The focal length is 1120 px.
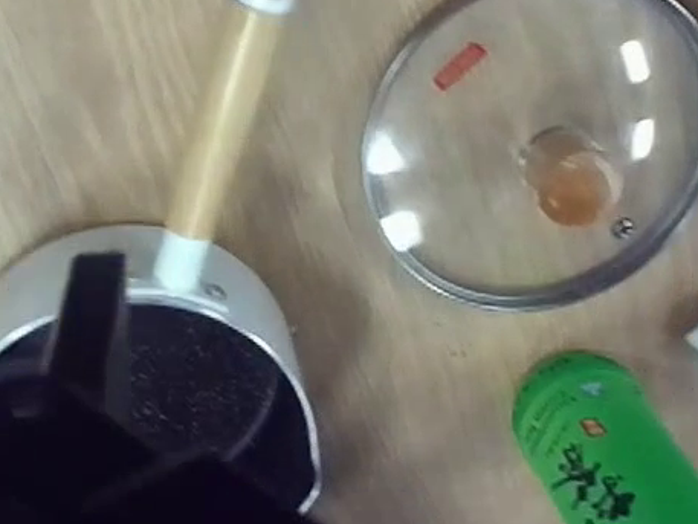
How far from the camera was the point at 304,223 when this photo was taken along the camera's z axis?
54.5cm

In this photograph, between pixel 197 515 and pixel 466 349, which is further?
pixel 466 349

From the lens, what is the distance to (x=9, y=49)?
1.582 ft

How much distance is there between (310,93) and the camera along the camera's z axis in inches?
20.33

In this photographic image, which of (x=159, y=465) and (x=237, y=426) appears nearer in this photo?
(x=159, y=465)

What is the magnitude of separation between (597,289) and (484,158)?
89mm

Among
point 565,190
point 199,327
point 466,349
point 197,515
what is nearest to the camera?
point 197,515

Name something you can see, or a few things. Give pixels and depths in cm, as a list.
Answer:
- lid (529, 104): 53.1 cm

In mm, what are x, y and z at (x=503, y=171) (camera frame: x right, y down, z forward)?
(73, -44, 544)

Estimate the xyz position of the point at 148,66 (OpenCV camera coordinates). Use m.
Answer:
(-0.091, -0.089, 0.497)

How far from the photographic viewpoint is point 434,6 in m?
0.508

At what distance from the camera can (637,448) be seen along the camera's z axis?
52.0 centimetres

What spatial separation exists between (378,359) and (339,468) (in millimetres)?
69

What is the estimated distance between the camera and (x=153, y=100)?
1.655 feet

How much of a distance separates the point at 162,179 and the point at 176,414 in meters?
0.128

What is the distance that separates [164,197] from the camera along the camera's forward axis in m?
0.527

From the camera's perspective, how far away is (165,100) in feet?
1.658

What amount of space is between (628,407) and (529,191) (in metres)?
0.109
